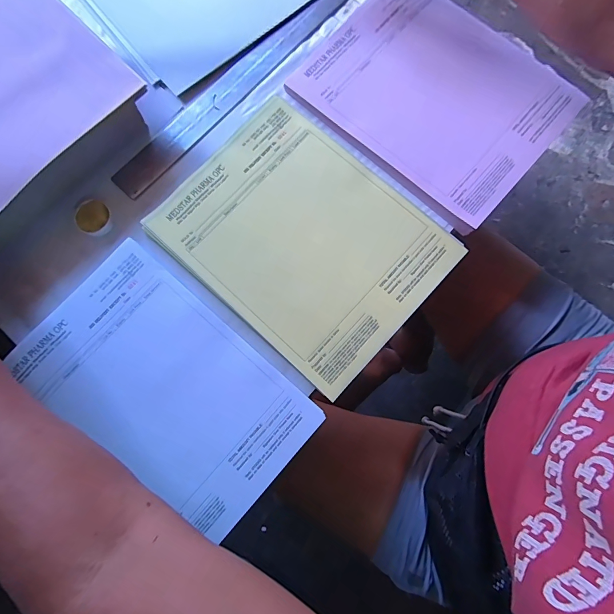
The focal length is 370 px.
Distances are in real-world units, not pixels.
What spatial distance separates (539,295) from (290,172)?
0.358 meters

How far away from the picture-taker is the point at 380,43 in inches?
17.21

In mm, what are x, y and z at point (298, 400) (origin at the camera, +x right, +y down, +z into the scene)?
(-9, 94, 368)

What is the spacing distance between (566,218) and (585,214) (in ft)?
0.226

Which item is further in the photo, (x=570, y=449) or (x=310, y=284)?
(x=310, y=284)

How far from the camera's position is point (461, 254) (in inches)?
15.34

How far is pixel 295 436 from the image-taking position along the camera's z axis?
0.358 metres

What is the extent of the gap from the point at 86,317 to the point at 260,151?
0.863ft

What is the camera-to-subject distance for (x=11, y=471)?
20.9cm

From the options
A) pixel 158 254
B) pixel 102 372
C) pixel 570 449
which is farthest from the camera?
pixel 158 254

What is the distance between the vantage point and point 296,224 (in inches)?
16.13

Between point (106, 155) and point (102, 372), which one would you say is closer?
point (102, 372)

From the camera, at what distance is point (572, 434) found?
0.763 feet

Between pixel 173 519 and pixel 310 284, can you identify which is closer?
pixel 173 519

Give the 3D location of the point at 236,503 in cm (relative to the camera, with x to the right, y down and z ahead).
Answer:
(-6.7, 18.7, 34.9)

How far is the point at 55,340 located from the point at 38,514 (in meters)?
0.234

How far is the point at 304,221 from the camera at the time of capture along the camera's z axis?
16.13 inches

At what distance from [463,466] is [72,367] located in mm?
425

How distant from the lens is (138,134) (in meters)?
0.443

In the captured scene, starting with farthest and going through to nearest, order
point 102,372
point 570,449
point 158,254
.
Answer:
1. point 158,254
2. point 102,372
3. point 570,449

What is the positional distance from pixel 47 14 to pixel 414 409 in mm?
1092

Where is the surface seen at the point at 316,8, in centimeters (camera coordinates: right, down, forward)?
(1.2, -38.4, 47.2)

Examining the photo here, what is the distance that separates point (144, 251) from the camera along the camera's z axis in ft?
1.311
